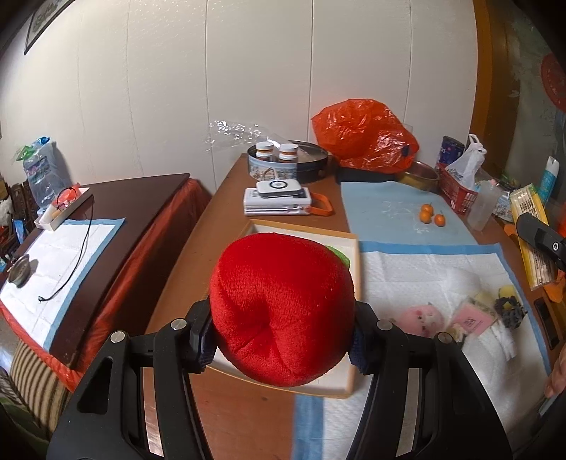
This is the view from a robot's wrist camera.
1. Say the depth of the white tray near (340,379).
21.3 cm
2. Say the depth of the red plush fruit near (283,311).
7.2 cm
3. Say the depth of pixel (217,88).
66.7 cm
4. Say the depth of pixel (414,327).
23.1 cm
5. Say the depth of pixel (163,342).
6.4 cm
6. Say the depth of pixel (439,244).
41.3 cm
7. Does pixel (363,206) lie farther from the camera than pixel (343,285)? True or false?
true
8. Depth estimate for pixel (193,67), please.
60.4 cm
